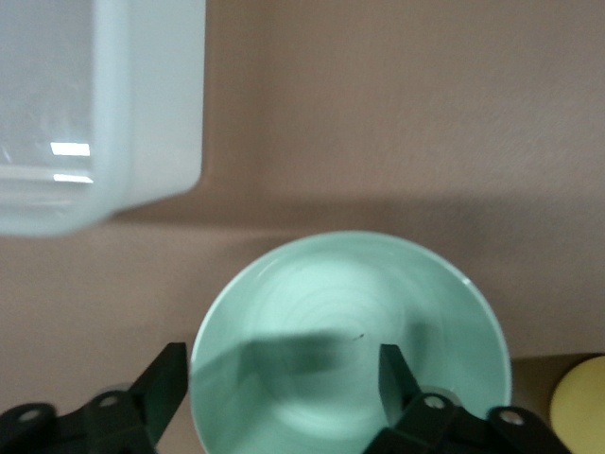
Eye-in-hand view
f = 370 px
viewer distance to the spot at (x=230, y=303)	0.152 m
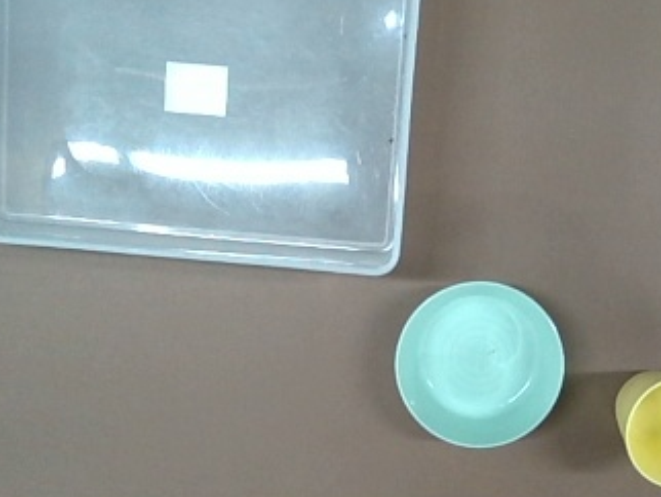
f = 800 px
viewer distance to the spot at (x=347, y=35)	0.602 m
